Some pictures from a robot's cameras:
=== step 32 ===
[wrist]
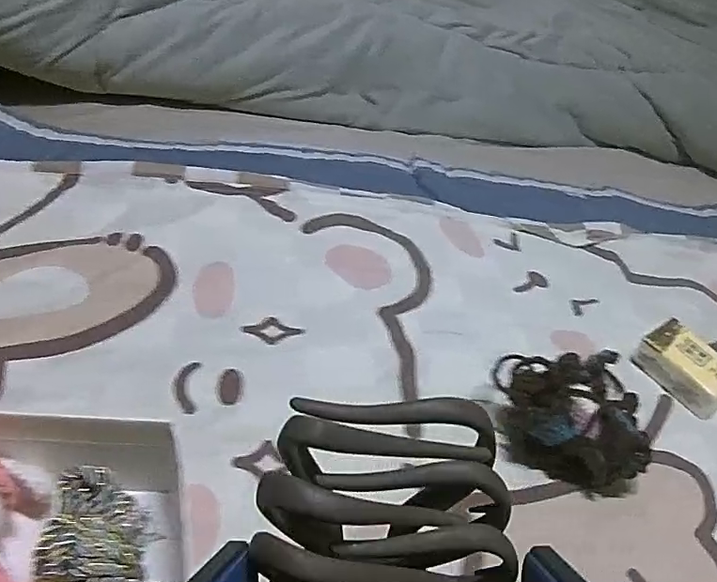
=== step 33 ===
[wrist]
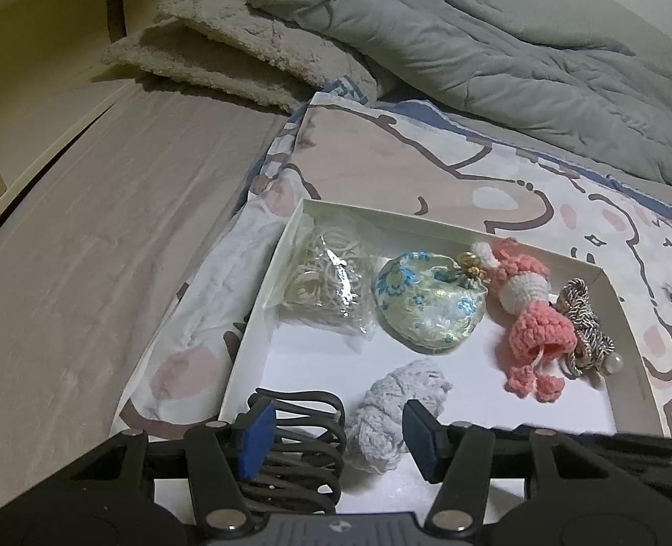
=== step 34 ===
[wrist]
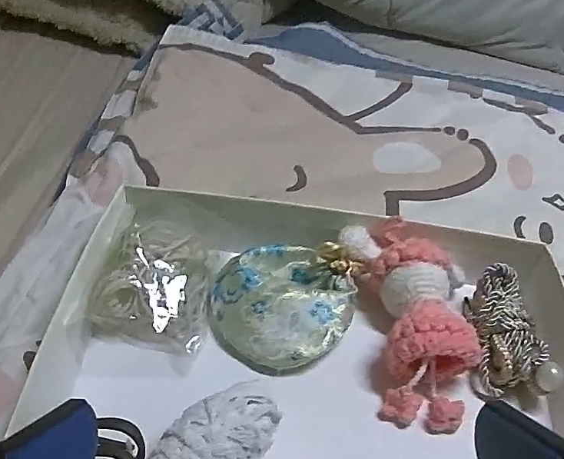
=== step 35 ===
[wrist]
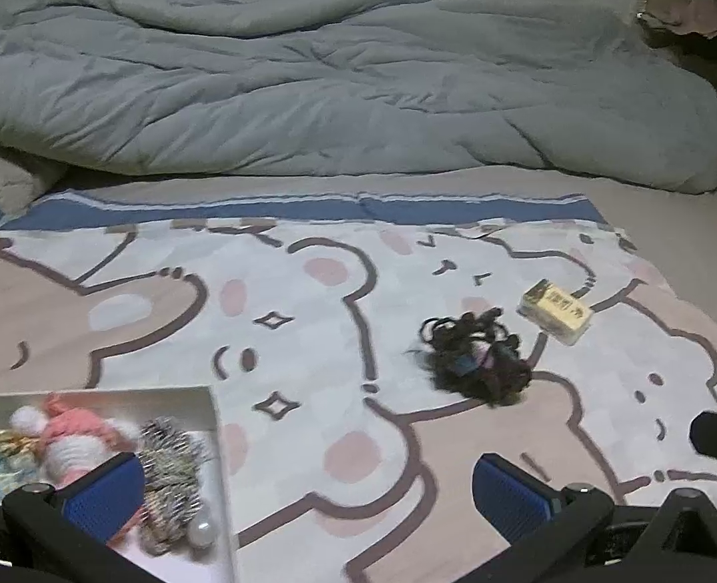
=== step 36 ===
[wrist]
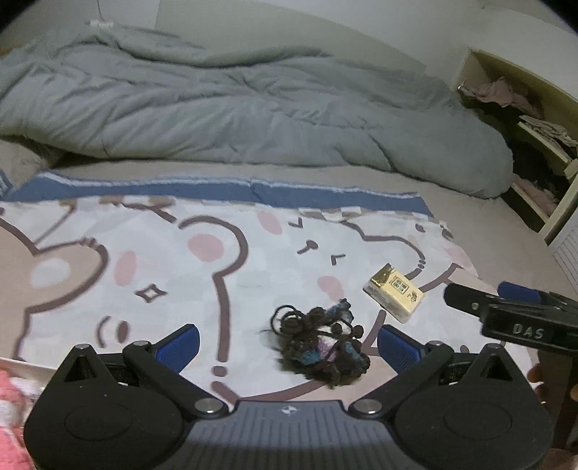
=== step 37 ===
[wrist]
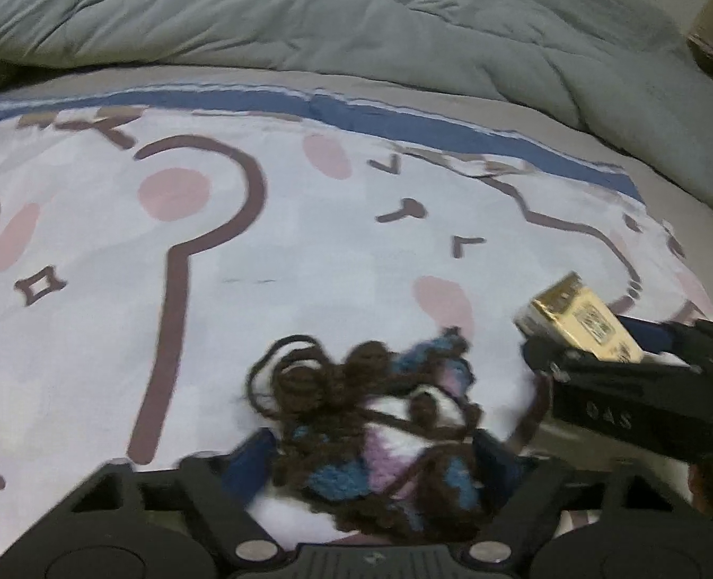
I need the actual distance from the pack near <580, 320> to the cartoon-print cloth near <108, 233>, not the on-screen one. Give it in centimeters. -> 26.2 centimetres
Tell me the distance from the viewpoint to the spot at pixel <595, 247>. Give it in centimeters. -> 27.8 centimetres
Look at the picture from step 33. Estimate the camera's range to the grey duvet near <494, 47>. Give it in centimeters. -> 66.1 centimetres
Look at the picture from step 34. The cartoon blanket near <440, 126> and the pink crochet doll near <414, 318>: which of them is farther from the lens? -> the cartoon blanket
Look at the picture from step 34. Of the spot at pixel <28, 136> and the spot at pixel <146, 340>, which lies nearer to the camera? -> the spot at pixel <146, 340>
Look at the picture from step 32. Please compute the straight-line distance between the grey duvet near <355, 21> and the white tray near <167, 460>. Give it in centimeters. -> 53.6 centimetres
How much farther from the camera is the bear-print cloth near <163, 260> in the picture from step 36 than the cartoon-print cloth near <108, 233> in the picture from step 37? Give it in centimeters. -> 11.3 centimetres
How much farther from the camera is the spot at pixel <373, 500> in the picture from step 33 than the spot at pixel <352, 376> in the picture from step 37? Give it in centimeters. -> 6.7 centimetres
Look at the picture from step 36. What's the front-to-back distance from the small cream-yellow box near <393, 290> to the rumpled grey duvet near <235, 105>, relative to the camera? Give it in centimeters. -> 17.1 centimetres
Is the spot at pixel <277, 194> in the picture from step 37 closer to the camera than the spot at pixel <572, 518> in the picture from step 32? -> yes
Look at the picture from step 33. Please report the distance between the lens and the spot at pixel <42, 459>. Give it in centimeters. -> 19.0 centimetres
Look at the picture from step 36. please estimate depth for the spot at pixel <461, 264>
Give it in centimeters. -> 43.2 centimetres
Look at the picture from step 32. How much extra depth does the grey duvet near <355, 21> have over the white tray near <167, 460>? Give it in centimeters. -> 39.0 centimetres
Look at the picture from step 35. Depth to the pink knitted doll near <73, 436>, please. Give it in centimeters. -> 28.1 centimetres
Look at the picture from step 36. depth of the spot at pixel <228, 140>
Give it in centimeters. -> 49.8 centimetres
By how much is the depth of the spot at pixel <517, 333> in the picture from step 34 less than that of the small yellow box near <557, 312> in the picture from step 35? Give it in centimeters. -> 15.7 centimetres
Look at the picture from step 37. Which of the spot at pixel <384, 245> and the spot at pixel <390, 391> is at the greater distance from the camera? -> the spot at pixel <384, 245>
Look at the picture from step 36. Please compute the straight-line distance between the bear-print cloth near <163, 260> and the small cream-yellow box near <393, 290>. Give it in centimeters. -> 28.8 centimetres
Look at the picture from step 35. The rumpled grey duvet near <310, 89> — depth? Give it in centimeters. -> 74.6 centimetres
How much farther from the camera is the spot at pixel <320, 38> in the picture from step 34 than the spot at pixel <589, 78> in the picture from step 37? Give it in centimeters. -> 16.7 centimetres
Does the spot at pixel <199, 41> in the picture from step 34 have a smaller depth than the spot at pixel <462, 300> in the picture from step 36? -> no
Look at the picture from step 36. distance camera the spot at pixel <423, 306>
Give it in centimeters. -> 34.8 centimetres
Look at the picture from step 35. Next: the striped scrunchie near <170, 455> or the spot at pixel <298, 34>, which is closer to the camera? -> the striped scrunchie near <170, 455>
